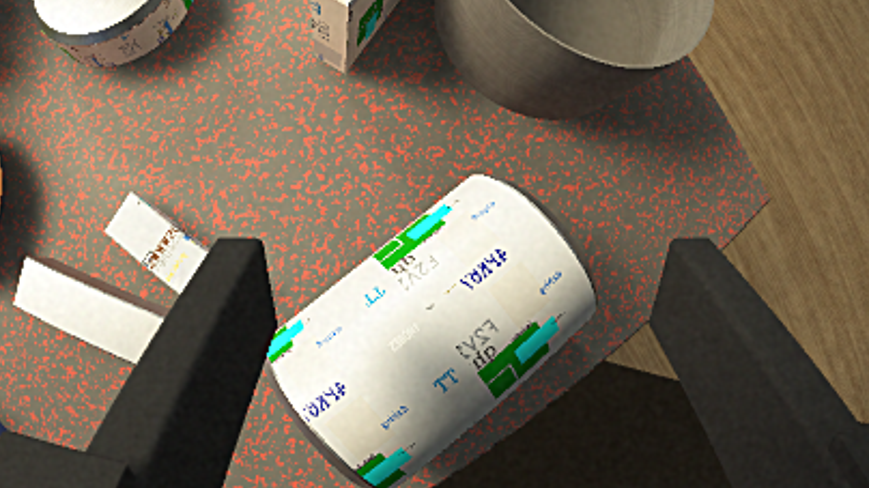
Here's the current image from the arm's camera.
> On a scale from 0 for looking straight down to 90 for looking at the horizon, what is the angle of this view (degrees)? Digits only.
11
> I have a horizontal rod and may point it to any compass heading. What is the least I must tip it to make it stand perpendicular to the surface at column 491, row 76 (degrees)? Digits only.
2
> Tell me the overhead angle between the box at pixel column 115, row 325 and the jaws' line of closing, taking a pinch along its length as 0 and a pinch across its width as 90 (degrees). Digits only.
17
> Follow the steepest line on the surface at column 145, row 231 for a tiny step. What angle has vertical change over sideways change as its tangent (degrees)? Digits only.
0
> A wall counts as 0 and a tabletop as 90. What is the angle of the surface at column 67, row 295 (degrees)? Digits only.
90
